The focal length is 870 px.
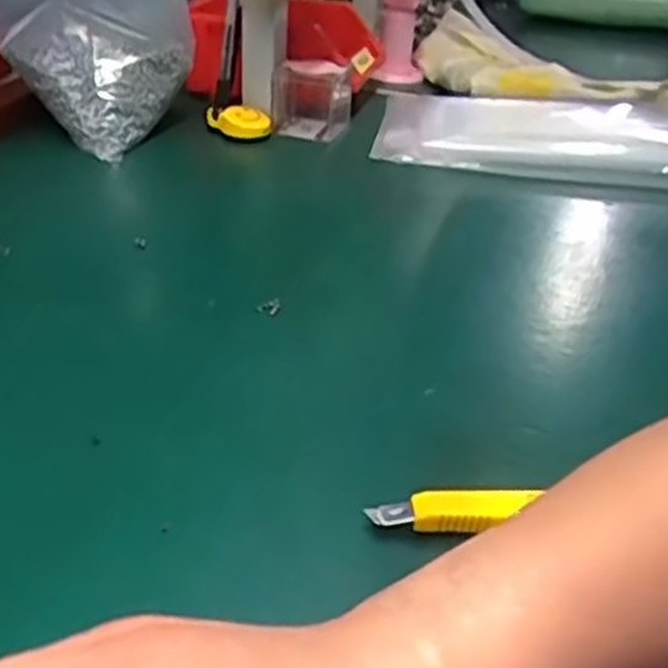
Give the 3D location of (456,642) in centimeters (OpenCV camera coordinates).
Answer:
(3.0, 7.5, 21.6)

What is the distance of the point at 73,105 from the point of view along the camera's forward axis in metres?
0.700

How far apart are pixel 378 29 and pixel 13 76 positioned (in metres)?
0.421

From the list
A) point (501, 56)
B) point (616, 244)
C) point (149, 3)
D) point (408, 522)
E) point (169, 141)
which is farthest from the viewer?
point (501, 56)

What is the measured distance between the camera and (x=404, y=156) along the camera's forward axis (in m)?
0.680

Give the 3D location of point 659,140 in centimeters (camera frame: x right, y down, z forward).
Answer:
(26.2, -15.5, 70.2)

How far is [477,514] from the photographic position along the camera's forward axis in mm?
337

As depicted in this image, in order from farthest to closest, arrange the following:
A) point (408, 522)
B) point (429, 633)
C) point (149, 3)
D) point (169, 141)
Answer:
point (169, 141)
point (149, 3)
point (408, 522)
point (429, 633)

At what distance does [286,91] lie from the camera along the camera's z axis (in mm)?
764

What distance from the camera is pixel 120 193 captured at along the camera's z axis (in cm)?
76.5

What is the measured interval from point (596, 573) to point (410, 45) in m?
0.816

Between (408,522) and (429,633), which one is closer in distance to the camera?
(429,633)

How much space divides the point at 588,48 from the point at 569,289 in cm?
84.5

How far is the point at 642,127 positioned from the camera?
28.85 inches

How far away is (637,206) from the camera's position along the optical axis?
24.83 inches

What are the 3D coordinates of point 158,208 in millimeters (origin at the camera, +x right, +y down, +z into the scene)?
(-158, -112, 773)

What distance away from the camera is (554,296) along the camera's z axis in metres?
0.550

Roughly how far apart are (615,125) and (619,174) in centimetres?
7.9

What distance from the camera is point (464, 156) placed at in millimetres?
689

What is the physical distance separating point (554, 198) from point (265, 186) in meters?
0.243

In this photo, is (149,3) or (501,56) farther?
(501,56)

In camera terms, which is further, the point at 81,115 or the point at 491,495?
the point at 81,115

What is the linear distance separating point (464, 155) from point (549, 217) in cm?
9.7
